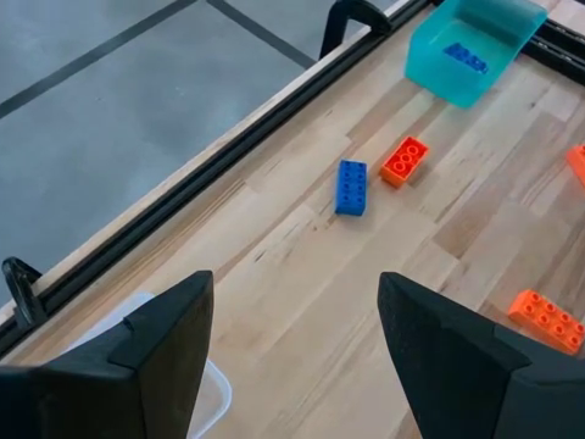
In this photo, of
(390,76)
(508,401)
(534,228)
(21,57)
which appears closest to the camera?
(508,401)

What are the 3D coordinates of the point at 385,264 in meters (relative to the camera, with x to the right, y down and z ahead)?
(0.102, 0.049, 0.444)

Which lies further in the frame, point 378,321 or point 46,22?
point 46,22

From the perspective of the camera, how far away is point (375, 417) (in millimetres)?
370

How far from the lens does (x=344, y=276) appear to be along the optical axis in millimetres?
432

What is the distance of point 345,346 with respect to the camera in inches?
15.66

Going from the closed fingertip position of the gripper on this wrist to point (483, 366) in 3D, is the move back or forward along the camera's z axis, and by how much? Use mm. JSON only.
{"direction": "back", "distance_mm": 43}

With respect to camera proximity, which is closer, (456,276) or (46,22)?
(456,276)

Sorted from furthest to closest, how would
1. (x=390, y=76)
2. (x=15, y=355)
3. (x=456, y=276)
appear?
1. (x=390, y=76)
2. (x=456, y=276)
3. (x=15, y=355)

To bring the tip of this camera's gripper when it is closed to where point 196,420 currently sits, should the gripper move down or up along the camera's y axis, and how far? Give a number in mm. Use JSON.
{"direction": "down", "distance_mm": 164}

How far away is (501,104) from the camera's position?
1.870 ft

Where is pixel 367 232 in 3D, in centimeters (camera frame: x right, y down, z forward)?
(8.5, 1.5, 46.0)

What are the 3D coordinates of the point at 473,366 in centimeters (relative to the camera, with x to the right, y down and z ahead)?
(3.1, 2.5, 6.9)

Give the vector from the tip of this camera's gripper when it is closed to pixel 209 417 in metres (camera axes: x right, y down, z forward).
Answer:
(-0.080, 0.163, 0.247)

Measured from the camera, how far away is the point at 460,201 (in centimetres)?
49.0

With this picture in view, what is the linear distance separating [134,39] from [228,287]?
1854 mm

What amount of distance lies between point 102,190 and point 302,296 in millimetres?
1304

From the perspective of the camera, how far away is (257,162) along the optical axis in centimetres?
49.2

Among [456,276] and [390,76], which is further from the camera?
[390,76]

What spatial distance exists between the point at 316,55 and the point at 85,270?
1709mm

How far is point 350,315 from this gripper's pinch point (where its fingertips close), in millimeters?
318

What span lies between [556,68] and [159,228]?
615 mm

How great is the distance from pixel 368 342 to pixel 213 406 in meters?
0.16

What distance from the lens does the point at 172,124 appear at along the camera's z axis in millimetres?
1639

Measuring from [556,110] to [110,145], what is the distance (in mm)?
1502

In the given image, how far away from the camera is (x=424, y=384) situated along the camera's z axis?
8.4 centimetres

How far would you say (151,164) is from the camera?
5.067 ft
